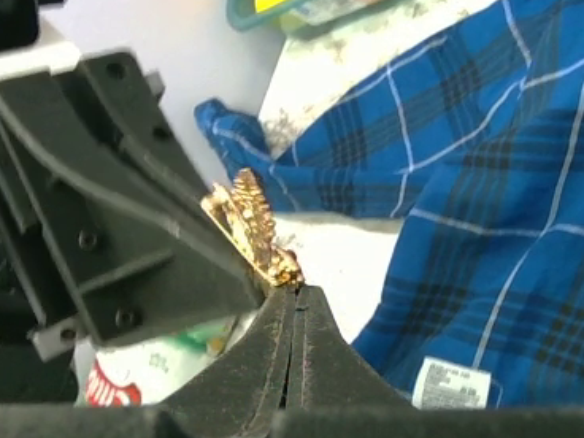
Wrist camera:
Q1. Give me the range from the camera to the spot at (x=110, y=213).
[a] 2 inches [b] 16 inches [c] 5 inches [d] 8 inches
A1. d

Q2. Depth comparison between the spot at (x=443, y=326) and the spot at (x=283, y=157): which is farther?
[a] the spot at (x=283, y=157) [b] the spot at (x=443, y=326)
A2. a

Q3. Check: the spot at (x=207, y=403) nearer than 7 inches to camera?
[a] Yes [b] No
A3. a

